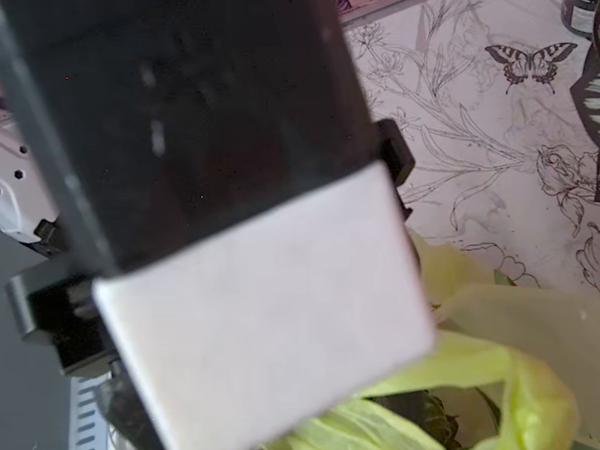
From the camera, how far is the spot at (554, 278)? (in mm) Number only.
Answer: 430
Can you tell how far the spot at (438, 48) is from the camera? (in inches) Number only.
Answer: 22.8
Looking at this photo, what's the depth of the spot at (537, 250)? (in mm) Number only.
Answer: 445
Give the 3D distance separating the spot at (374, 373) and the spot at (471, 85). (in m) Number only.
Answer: 0.534
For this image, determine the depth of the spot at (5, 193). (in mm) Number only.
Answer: 388
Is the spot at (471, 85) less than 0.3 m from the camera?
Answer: no
